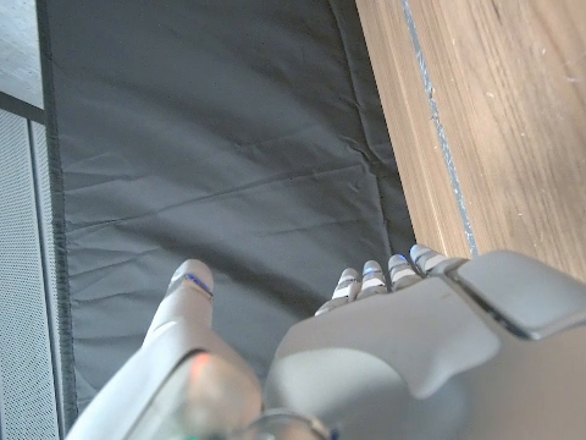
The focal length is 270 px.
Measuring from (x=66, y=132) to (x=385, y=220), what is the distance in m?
0.852

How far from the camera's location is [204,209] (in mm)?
672

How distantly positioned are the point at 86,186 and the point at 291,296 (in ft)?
1.947

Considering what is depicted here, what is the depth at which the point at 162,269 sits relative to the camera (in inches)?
26.83

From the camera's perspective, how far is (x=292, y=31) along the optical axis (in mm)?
667

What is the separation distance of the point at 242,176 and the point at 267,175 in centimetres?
6.2

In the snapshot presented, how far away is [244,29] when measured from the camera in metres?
0.701

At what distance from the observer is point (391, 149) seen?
57.0cm

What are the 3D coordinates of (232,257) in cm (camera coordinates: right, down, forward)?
(-13.4, 8.0, 64.1)

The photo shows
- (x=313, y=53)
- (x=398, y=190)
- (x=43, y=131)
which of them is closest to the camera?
(x=398, y=190)

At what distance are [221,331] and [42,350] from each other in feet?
4.292

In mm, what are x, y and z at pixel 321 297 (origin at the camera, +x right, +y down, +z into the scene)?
(65, 155, 580)

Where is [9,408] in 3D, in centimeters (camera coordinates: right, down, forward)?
(-117.9, 73.3, 127.5)

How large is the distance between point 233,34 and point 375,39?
1.251ft

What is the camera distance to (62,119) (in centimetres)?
80.8

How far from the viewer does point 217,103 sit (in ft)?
2.281

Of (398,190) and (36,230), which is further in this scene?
(36,230)

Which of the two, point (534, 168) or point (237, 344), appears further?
point (237, 344)

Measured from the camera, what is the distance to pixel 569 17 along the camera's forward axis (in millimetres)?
108

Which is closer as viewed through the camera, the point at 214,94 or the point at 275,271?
the point at 275,271

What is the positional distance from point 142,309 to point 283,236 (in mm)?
375

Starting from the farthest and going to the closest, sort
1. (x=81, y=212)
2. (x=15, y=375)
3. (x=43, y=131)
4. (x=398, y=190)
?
(x=43, y=131) → (x=15, y=375) → (x=81, y=212) → (x=398, y=190)

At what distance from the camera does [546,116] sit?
13.0 centimetres
